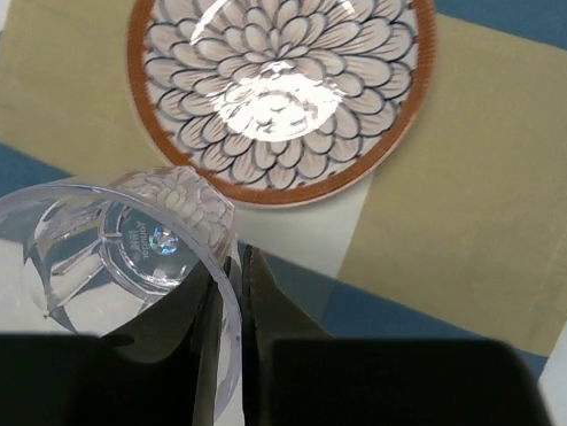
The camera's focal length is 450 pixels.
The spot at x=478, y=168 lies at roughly 12.3 inches from the camera.
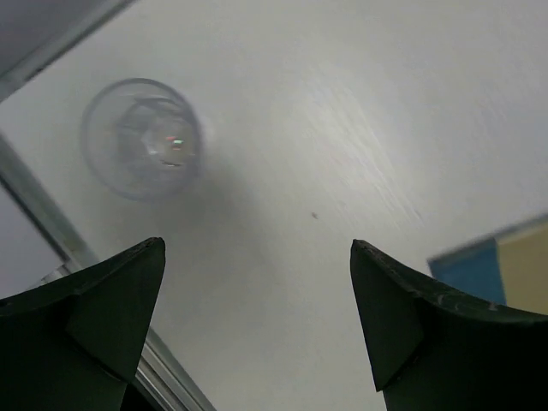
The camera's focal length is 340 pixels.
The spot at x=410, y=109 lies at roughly 12.4 inches from the camera.
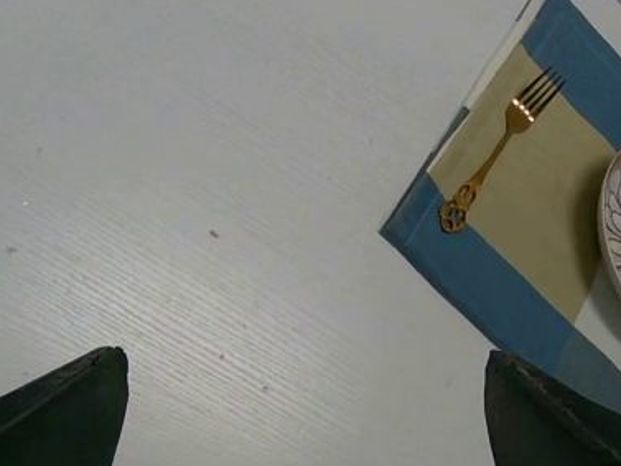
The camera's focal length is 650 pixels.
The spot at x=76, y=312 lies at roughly 14.7 inches from the camera.
